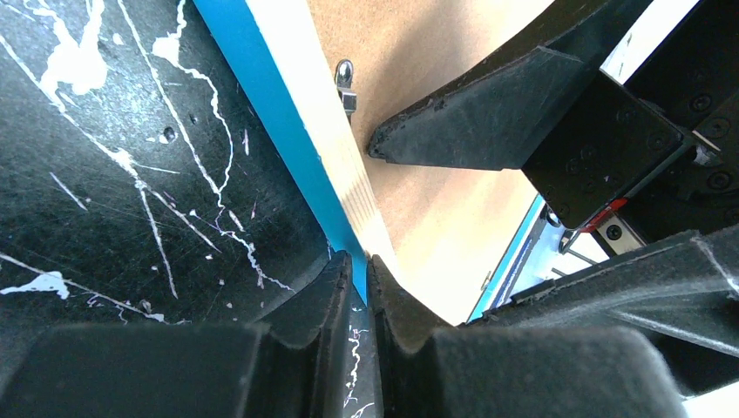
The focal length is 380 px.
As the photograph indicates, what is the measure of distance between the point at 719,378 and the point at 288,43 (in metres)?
0.143

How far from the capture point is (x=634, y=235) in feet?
0.446

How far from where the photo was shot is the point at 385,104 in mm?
138

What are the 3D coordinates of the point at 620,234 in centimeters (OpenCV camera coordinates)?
(9.8, 0.8, 14.1)

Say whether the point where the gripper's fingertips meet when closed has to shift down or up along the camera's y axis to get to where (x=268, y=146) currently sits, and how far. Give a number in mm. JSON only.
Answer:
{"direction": "up", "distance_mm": 38}

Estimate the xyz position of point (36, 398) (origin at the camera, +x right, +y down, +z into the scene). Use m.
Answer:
(-0.026, 0.015, 0.029)

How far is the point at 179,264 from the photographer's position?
10.4 centimetres

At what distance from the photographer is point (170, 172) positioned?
93 millimetres

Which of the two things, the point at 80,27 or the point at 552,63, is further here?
the point at 552,63

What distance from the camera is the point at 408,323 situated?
7.8 centimetres

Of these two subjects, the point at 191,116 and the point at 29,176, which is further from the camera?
the point at 191,116

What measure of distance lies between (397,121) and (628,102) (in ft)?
0.262

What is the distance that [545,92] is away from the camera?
5.31 inches

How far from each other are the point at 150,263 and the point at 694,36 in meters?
0.179

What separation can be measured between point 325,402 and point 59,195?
0.224ft

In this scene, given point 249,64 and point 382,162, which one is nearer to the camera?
point 249,64

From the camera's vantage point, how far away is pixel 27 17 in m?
0.064

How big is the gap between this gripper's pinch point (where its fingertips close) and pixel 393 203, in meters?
0.037

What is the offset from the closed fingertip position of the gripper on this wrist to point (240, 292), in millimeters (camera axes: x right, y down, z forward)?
(-38, 9, -23)

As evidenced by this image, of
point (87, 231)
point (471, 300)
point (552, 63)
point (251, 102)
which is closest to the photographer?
point (87, 231)

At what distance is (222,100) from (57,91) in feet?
0.116

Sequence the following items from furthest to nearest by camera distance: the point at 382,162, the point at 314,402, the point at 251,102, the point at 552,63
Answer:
the point at 382,162, the point at 552,63, the point at 251,102, the point at 314,402

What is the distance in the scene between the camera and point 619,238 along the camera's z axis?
142 mm

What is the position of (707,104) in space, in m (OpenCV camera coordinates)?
(0.111, -0.035, 0.120)

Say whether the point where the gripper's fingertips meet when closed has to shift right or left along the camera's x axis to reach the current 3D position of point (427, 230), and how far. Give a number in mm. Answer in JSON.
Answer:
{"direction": "right", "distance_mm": 40}

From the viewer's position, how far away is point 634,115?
0.127 m

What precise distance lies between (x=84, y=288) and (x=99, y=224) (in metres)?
0.016
